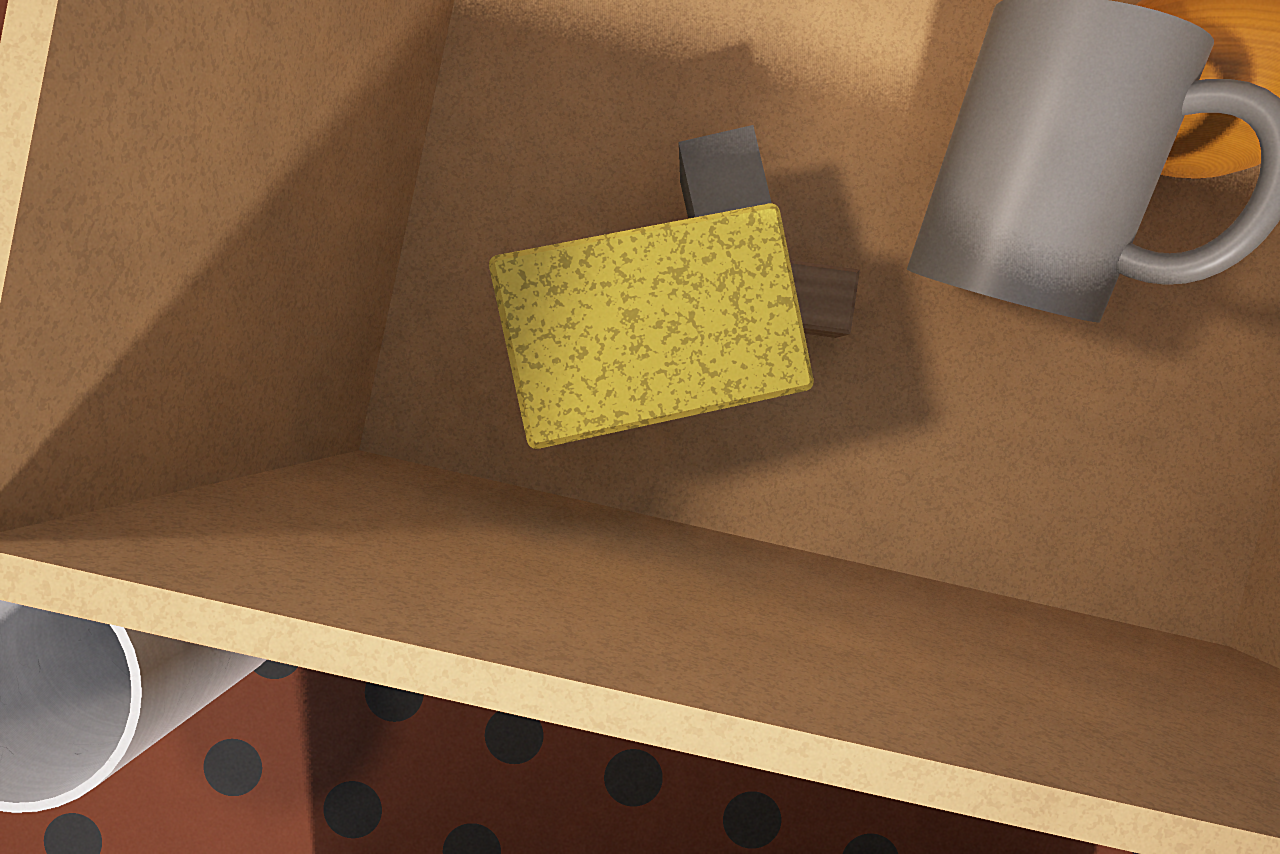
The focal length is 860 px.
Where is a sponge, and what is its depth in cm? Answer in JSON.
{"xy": [651, 324], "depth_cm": 27.2}
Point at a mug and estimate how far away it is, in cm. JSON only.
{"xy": [1081, 156], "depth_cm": 26.5}
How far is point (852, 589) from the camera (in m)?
0.303
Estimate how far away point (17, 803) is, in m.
0.262
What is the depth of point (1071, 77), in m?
0.261
